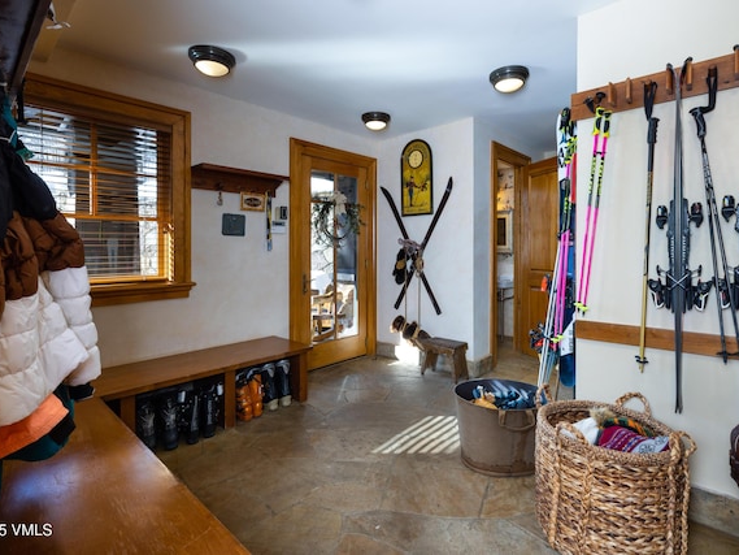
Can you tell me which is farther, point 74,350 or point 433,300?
point 433,300

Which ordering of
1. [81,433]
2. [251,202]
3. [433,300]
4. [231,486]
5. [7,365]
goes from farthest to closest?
[433,300], [251,202], [231,486], [81,433], [7,365]

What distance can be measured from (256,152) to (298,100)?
0.54 meters

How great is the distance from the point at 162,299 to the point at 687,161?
3144mm

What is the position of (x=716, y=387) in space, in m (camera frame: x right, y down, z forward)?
(1.47, 0.47, 1.74)

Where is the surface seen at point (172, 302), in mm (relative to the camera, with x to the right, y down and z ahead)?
(-1420, 177, 3009)

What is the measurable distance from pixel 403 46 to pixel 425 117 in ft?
4.33

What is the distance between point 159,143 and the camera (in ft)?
9.70

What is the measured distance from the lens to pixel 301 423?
2.86 meters

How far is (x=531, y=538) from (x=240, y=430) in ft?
6.07

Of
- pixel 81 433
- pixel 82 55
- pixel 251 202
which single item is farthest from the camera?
pixel 251 202

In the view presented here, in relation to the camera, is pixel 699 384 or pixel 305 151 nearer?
pixel 699 384

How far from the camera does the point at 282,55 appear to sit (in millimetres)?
2600

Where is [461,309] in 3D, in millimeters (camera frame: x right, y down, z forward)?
(876, 308, 3925)

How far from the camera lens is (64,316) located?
37.1 inches

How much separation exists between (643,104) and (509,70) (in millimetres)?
1093

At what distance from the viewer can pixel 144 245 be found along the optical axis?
292cm

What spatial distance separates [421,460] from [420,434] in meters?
0.33

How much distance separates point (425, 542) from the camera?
1.71 meters

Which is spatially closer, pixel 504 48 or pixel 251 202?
pixel 504 48

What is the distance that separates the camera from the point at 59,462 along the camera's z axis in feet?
4.78

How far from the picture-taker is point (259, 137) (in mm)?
3478

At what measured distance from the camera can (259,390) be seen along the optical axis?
298cm
